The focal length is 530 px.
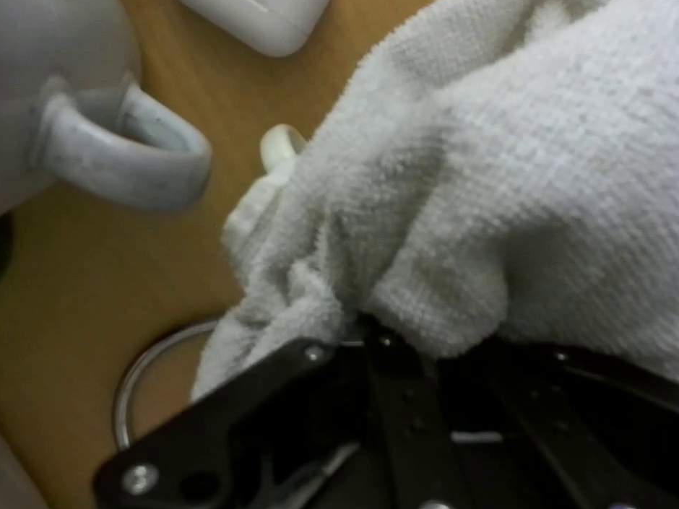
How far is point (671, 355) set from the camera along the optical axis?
0.366 ft

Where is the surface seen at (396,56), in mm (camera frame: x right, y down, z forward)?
(14, -49, 134)

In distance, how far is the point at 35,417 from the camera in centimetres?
25.6

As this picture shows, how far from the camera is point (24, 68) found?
107mm

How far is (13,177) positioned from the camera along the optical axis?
0.114 m

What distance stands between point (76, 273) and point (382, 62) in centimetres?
17.3

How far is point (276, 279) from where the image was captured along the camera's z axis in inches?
5.75

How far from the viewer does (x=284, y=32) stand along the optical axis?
0.617ft

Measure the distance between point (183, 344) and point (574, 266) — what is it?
193mm

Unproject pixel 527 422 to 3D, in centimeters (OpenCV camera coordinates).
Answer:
(3.2, 2.9, 9.3)

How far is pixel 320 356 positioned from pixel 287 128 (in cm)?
12.4

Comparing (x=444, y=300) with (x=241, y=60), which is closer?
(x=444, y=300)

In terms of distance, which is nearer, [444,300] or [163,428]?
[163,428]

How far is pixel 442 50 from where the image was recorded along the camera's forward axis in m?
0.130

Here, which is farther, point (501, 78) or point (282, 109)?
point (282, 109)

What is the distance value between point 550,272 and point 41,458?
10.69 inches

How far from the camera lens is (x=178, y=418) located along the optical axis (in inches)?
3.81

